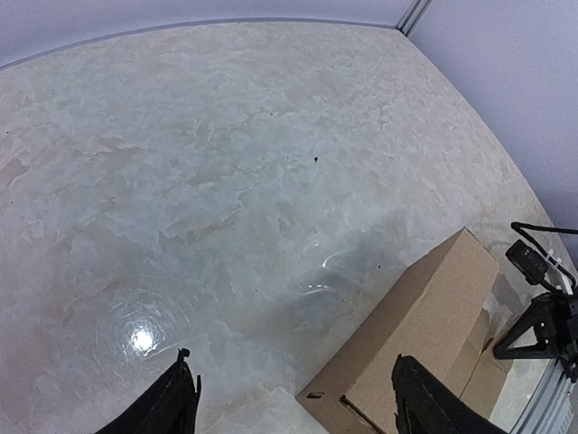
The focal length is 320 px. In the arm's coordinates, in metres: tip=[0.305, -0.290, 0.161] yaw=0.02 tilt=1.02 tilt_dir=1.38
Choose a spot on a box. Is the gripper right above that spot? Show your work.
Box: at (428, 318)
Spot straight below the gripper: (229, 380)
Offset right in the picture ≈ 0.116 m
Offset up in the picture ≈ 0.034 m
Picture right, in the arm's axes = (cos(yaw), sin(yaw)) = (cos(0.02), sin(0.02)) = (1.000, 0.020)
Picture up, in the arm's axes = (-sin(yaw), cos(yaw)) = (-0.020, 1.000)
Move = offset right × picture right + offset up × picture up = 0.116 × (1.000, 0.020) + 0.034 × (-0.020, 1.000) = (0.115, 0.036) m
New position = tip + move = (0.305, -0.290) + (0.115, 0.036) = (0.420, -0.254) m
Distance to move = √(0.115² + 0.036²) = 0.121 m
Lined up (within 0.02 m)? 0.121 ≥ 0.02, so no
